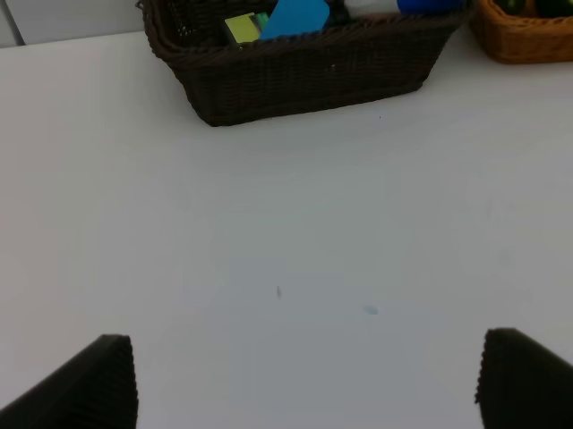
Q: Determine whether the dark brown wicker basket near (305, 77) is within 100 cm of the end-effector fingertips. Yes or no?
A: yes
